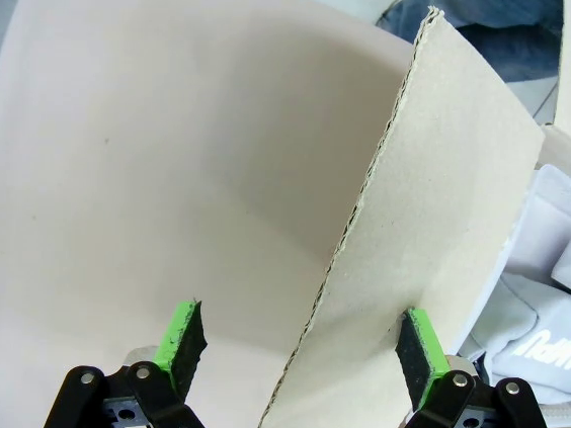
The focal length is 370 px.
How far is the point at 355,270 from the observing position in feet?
0.378

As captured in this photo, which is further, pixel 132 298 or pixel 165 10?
pixel 132 298

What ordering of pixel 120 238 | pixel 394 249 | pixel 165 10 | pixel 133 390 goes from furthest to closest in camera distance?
1. pixel 120 238
2. pixel 165 10
3. pixel 394 249
4. pixel 133 390

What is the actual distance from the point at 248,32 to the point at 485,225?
0.647 ft

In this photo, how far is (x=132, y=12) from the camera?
22.5 cm

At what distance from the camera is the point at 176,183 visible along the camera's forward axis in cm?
26.3

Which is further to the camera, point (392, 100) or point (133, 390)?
point (392, 100)

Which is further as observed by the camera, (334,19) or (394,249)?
(334,19)

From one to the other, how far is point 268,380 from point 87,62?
312 mm

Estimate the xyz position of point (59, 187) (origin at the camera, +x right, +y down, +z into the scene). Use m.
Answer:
(-0.181, -0.022, 0.256)

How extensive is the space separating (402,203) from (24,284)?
328 mm

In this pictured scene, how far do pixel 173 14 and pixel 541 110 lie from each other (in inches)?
53.32

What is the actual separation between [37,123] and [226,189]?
0.165 metres

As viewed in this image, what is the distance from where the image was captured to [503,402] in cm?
8.1

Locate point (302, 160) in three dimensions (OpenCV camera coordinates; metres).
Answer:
(0.012, -0.039, 0.264)

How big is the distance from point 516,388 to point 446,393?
24mm

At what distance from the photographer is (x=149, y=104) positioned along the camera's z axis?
0.805 feet

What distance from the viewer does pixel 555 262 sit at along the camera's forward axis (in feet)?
0.987

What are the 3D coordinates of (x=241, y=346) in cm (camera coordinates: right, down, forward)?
(-3.8, 11.5, 30.3)

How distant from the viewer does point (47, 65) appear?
0.749 feet

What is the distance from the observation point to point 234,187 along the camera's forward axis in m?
0.266

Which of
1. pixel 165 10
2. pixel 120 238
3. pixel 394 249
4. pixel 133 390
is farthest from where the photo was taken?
pixel 120 238

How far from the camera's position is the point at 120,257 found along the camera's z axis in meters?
0.274
